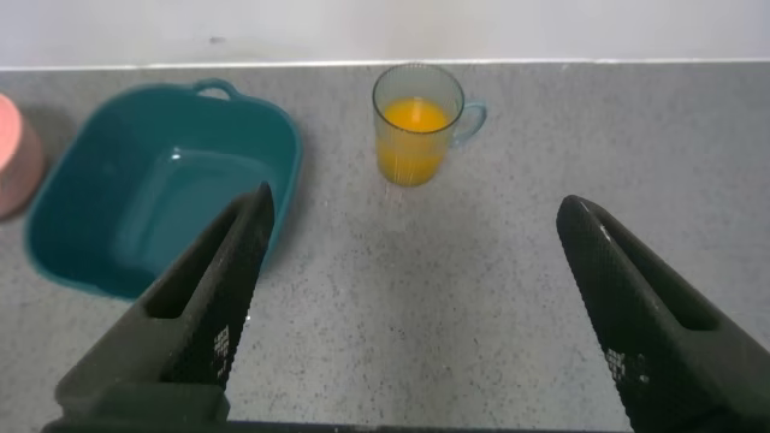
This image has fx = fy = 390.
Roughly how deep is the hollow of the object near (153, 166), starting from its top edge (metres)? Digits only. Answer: 0.078
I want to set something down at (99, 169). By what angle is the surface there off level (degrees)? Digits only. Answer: 76
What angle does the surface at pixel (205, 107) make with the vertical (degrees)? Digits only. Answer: 18
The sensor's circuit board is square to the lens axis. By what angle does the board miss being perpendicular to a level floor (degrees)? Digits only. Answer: 64
